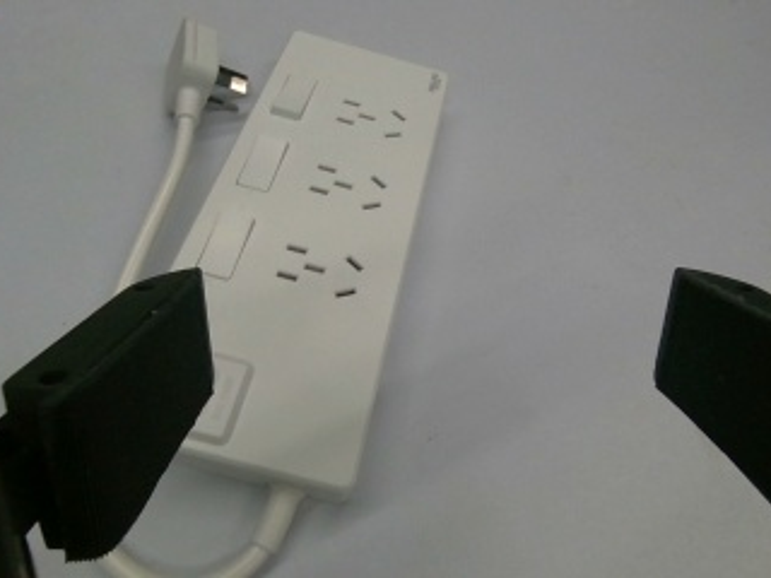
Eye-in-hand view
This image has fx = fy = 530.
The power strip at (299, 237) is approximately 84 millimetres in width.
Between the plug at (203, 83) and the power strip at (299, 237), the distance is 94 millimetres.
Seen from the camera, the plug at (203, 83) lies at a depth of 240 millimetres.
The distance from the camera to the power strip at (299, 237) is 210 millimetres.
